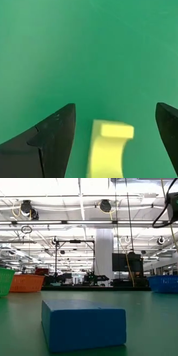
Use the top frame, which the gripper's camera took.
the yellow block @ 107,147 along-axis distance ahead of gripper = 1.1 in
